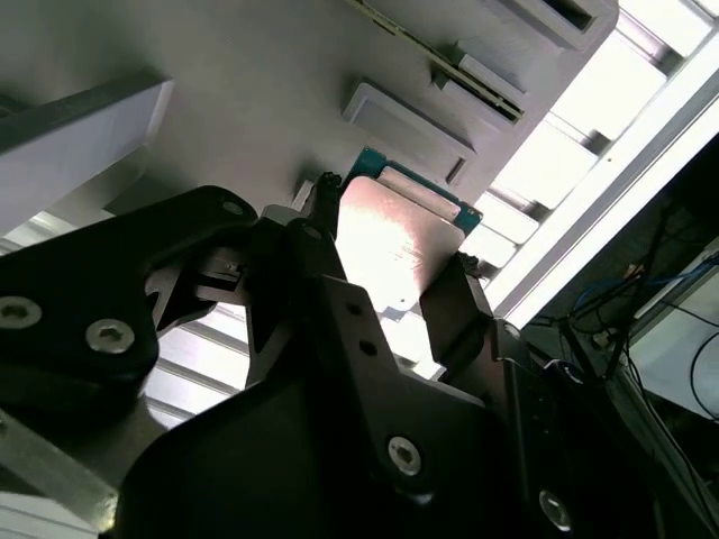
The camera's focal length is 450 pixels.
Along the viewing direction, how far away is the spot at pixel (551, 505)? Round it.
Around 7 cm.
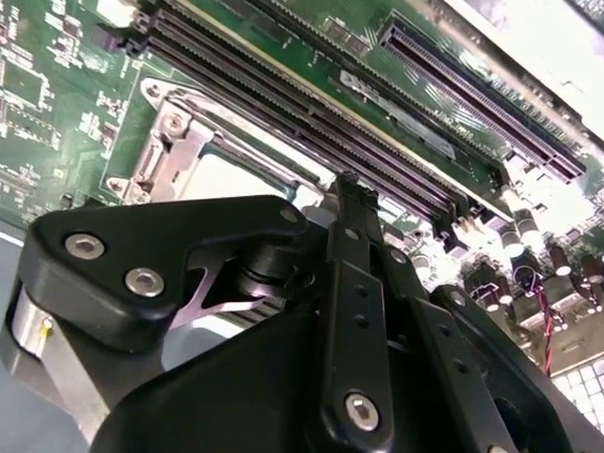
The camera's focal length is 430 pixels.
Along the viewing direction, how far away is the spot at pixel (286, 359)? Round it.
Around 7 cm.
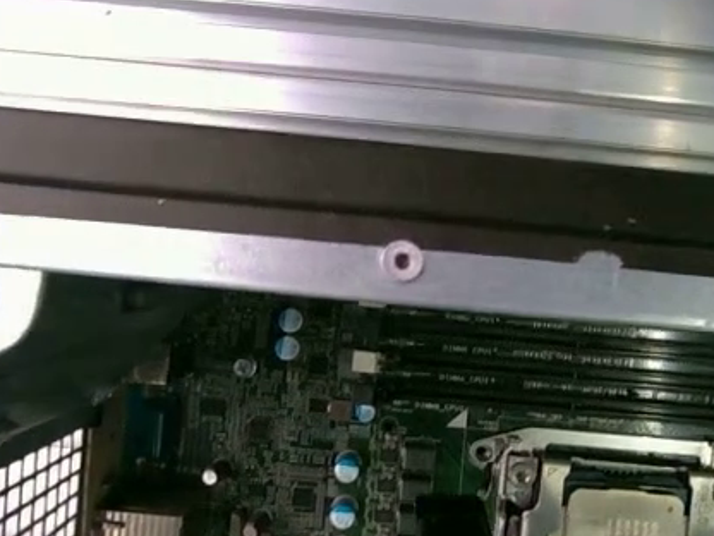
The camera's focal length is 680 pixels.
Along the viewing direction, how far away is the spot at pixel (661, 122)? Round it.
Around 25 cm.
